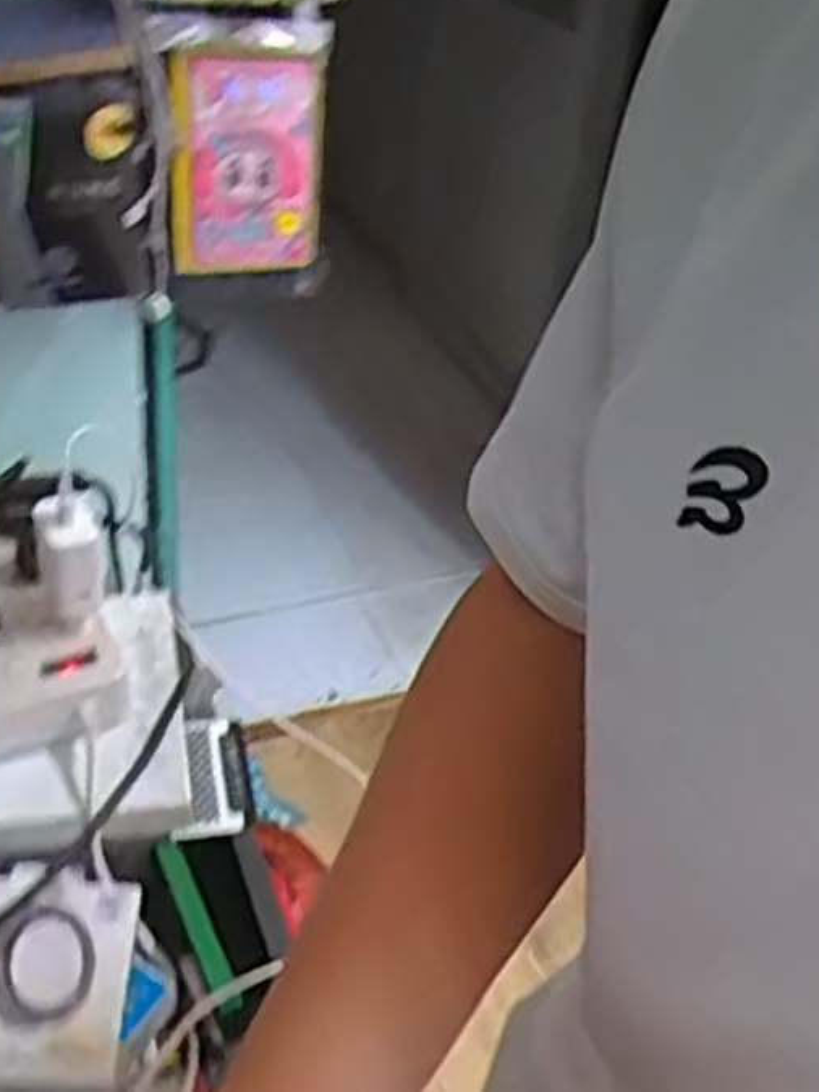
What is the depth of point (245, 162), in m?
1.214
